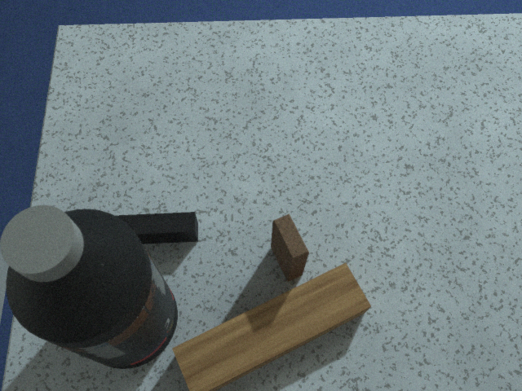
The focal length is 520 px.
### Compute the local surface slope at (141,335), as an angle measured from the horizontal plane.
~90°.

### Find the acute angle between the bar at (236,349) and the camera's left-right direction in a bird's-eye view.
~26°.

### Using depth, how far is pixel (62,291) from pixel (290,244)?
~14.8cm.

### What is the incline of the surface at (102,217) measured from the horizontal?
~57°.

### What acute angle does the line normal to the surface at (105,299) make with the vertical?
~57°.

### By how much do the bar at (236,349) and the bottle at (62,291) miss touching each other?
~0.8cm.

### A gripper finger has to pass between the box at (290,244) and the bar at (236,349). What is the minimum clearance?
~1.0cm.

